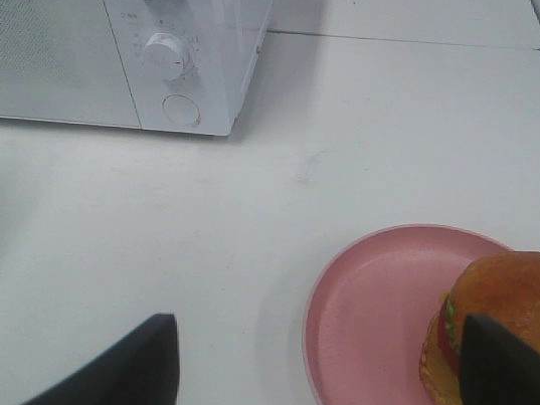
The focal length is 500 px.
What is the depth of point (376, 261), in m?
0.423
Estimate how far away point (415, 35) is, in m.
0.705
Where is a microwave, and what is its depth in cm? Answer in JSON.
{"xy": [135, 61], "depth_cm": 46.2}
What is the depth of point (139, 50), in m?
0.453
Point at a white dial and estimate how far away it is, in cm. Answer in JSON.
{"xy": [166, 53], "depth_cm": 43.5}
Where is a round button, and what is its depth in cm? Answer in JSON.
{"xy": [182, 111], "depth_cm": 49.9}
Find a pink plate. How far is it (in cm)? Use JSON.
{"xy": [374, 301], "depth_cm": 40.2}
